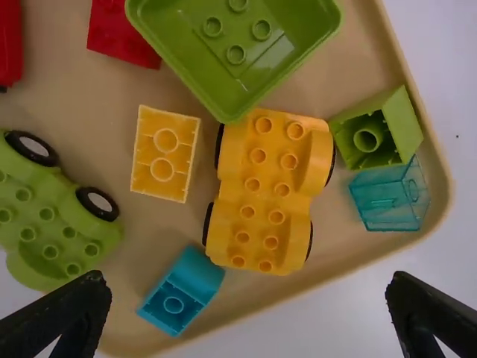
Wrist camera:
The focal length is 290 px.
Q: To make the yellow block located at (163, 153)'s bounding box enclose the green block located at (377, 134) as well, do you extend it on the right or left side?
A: right
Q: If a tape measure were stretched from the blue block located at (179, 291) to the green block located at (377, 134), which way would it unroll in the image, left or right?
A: right
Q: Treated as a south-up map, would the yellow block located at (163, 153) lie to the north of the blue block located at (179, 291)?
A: no
